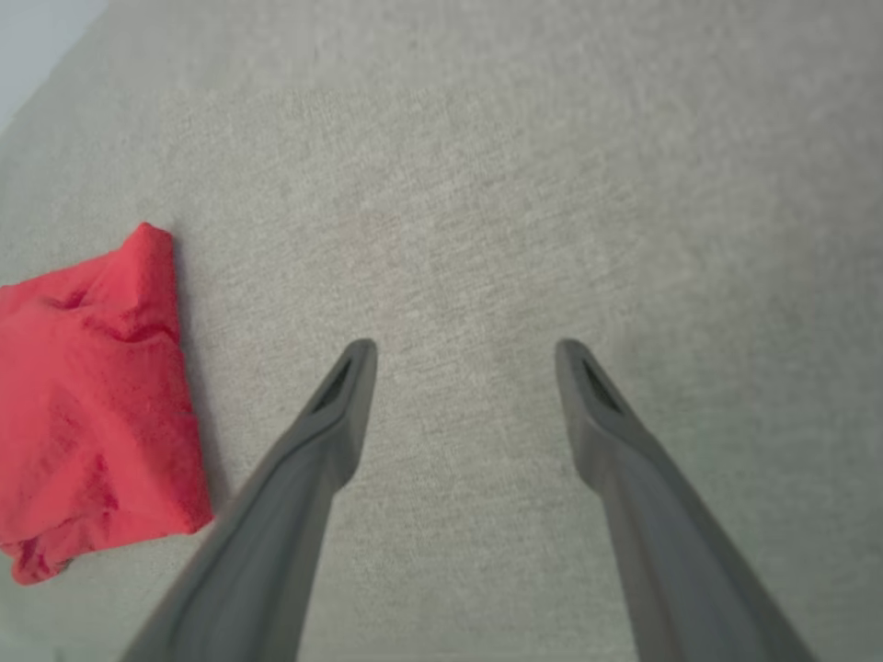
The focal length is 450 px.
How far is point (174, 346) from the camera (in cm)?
21.9
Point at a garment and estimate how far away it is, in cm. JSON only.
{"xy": [63, 462], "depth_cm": 22.4}
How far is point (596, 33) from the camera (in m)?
0.149
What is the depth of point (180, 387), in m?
0.216
